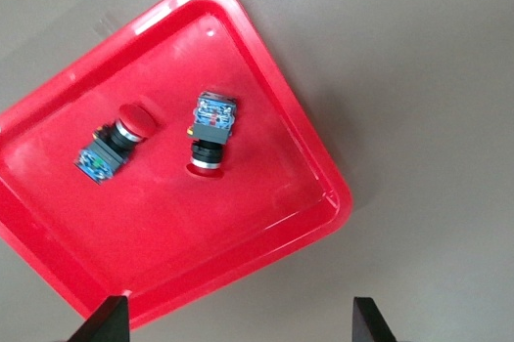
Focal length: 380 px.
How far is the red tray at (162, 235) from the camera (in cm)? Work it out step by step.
Physical size ~ 26.4 cm
Edge pixels: (76, 61), (212, 291)
Size in pixels = sqrt((212 - 76)**2 + (291 - 61)**2) = 267 px
Depth = focal length * physical size / size in pixels = 380 * 26.4 / 267 = 37.6 cm
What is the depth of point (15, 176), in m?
0.391
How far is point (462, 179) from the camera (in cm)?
39.1
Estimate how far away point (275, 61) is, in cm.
34.9
